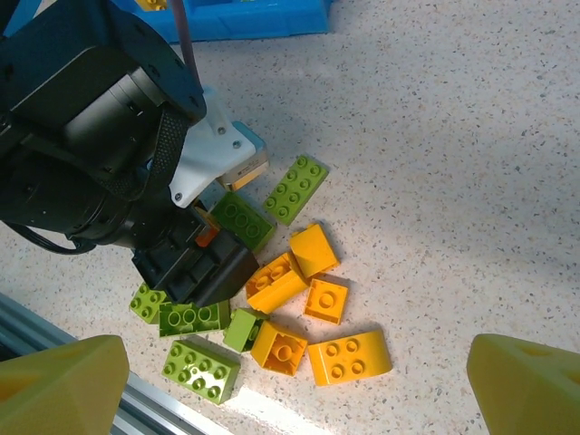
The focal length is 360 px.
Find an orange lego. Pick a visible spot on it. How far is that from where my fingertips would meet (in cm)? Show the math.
Where the fingertips would meet: pixel (296, 352), depth ≈ 9.3 cm
Orange lego: pixel (357, 357), depth ≈ 27.0 cm
Forward = object depth - fingertip depth = 27.0 - 9.3 = 17.7 cm
Right of the fingertips ≈ 4.9 cm
Down from the fingertips ≈ 6.9 cm
Total distance = √(forward² + right² + down²) = √(17.7² + 4.9² + 6.9²) = 19.6 cm
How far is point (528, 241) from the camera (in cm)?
26.9
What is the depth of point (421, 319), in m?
0.280
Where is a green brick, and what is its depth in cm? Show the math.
Pixel: (208, 373)
Edge pixels: (168, 356), (233, 386)
Size in the image = √((233 - 168)² + (386 - 356)²) = 72 px
Real size ≈ 6.5 cm
Depth = focal length × real size / size in the image = 360 × 6.5 / 72 = 32.5 cm
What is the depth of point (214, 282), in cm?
26.1
